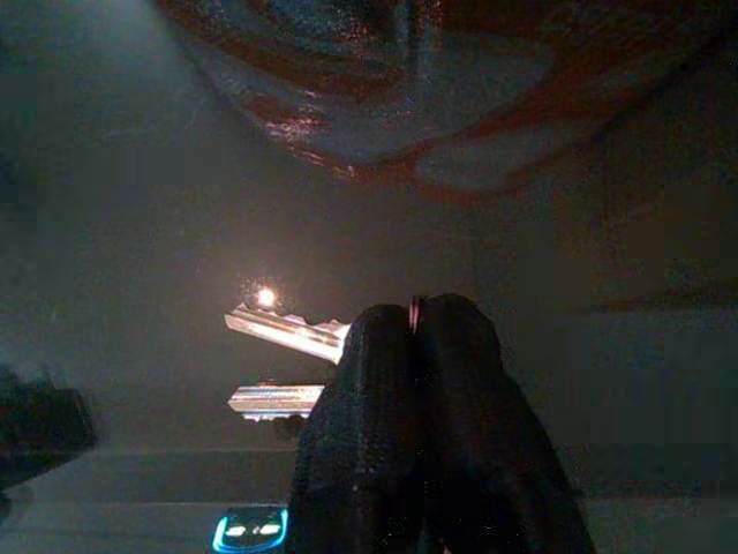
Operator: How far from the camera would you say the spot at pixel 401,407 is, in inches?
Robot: ~2.5in
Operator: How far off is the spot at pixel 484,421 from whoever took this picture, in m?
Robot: ~0.062m
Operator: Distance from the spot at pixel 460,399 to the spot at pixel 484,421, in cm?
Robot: ~0.5cm
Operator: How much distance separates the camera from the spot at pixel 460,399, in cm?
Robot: ~6.6cm
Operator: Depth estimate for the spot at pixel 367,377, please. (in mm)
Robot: ~68mm
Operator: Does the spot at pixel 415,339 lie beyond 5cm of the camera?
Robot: yes
